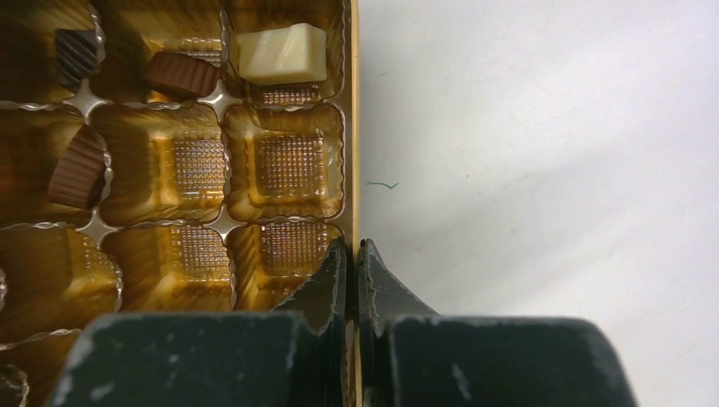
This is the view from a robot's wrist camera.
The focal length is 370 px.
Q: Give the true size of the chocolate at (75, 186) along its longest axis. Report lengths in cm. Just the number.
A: 3.2
